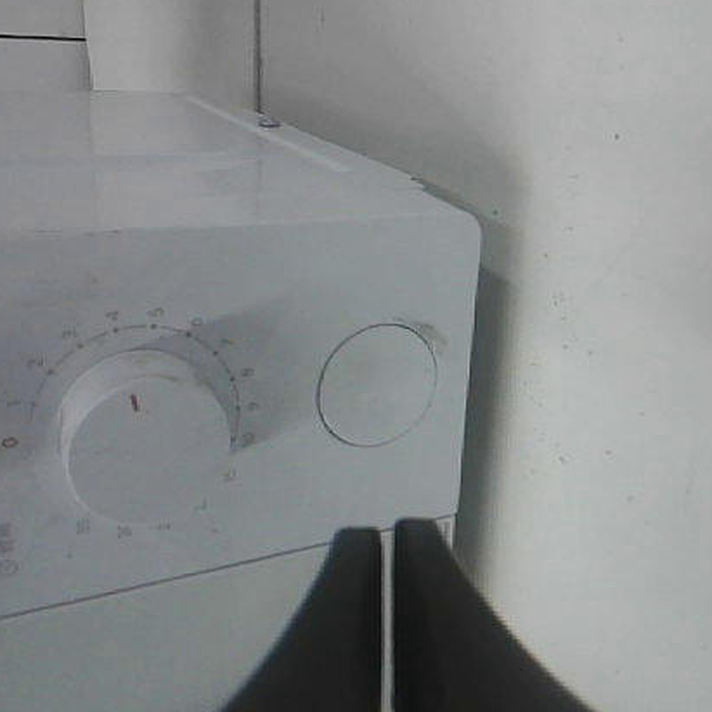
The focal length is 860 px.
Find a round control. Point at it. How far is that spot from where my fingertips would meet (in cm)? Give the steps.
Where the fingertips would meet: at (369, 587), depth ≈ 12.0 cm
Round control: at (376, 385), depth ≈ 23.1 cm
Ahead = object depth - fingertip depth = 23.1 - 12.0 = 11.1 cm
Right of the fingertips ≈ 0.2 cm
Down from the fingertips ≈ -2.5 cm
Total distance = √(ahead² + right² + down²) = √(11.1² + 0.2² + (-2.5)²) = 11.4 cm
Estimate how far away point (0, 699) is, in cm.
21.5
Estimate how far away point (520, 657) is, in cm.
8.6
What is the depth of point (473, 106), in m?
0.26
